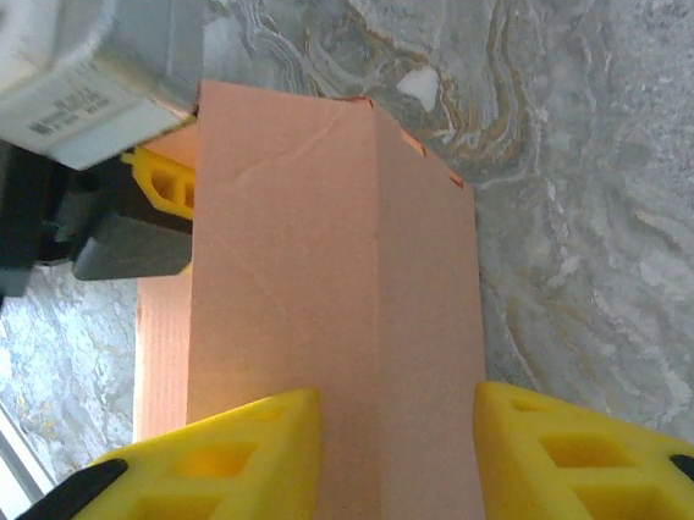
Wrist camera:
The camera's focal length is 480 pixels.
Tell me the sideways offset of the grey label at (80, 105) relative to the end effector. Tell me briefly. From here, 6.4 cm left.
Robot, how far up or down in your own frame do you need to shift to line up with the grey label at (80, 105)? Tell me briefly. Roughly 5.3 cm up.
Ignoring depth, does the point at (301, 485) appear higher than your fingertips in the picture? No.
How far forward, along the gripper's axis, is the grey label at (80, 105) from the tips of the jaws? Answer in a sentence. I'd say 2.8 cm.
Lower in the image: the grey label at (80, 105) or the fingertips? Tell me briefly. In the image, the fingertips appear lower than the grey label at (80, 105).
